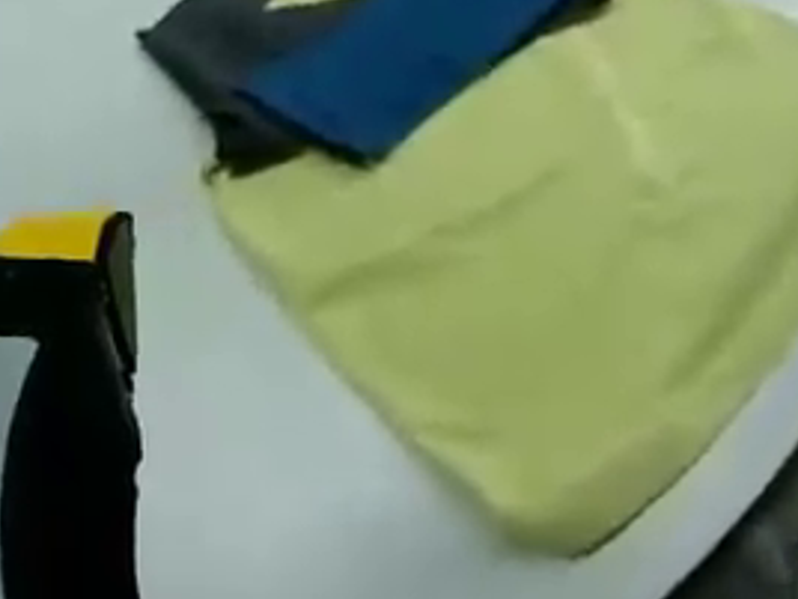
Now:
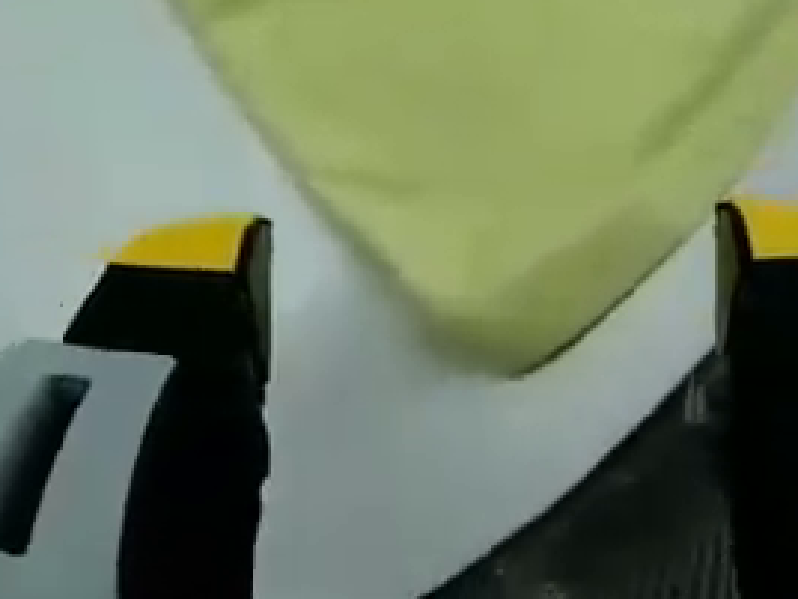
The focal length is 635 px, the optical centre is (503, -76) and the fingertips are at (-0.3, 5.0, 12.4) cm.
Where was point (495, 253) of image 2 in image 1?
[556, 473]
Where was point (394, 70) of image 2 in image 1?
[466, 343]
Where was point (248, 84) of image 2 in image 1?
[350, 362]
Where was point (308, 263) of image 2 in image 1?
[409, 495]
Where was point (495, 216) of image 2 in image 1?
[555, 447]
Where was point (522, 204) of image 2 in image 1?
[575, 436]
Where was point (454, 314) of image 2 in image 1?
[526, 519]
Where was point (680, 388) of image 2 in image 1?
[729, 537]
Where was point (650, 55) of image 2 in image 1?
[673, 305]
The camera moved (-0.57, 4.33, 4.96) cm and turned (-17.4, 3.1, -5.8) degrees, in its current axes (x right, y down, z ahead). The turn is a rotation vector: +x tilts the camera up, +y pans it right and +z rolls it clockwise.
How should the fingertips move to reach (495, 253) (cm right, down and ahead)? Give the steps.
In image 1: (556, 473)
Lens distortion: too large to triangulate
Depth ≈ 15.0 cm
Right of the camera ≈ -0.2 cm
Down from the camera ≈ 8.6 cm
From the fingertips = (right, down, depth) - fingertips = (-0.2, 8.6, 15.0) - (-0.3, 5.0, 12.4) = (0.1, 3.6, 2.6) cm
Is that point where the fingertips would close? no
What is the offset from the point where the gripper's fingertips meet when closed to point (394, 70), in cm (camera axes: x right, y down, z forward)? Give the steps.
In image 1: (466, 343)
Lens distortion: too large to triangulate
Depth ≈ 18.9 cm
Right of the camera = (x - centre x) * depth / focal length = (394 - 503) * 18.9 / 635 = -3.2 cm
Down from the camera = (y - centre y) * depth / focal length = (70 - (-76)) * 18.9 / 635 = 4.3 cm
From the fingertips = (right, down, depth) - fingertips = (-3.2, 4.3, 18.9) - (-0.3, 5.0, 12.4) = (-2.9, -0.7, 6.5) cm
Is that point where the fingertips would close? no
